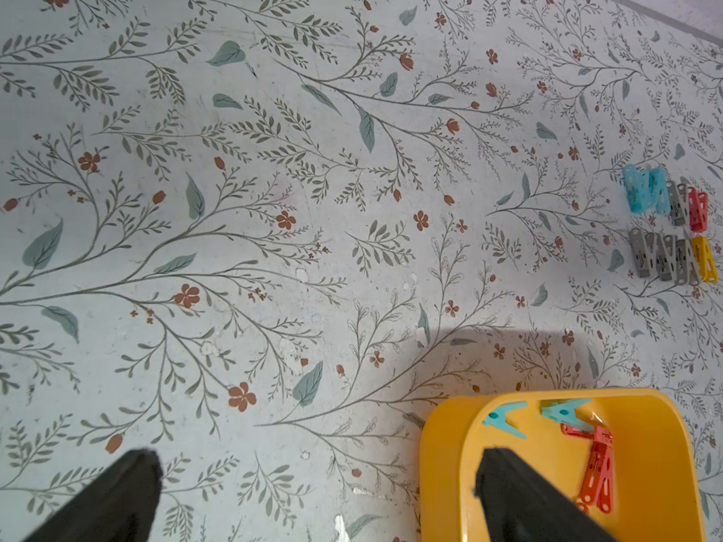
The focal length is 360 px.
Question: Which is it in the photo: is the teal clothespin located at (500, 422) up or down from the glossy yellow storage box located at (653, 520)?
Answer: Up.

Question: Could you check whether the glossy yellow storage box located at (653, 520) is right or left of the gripper in this image?
Answer: Right.

Question: To narrow the gripper's gap from the teal clothespin, is a move to the left or to the right needed?
Answer: Right.

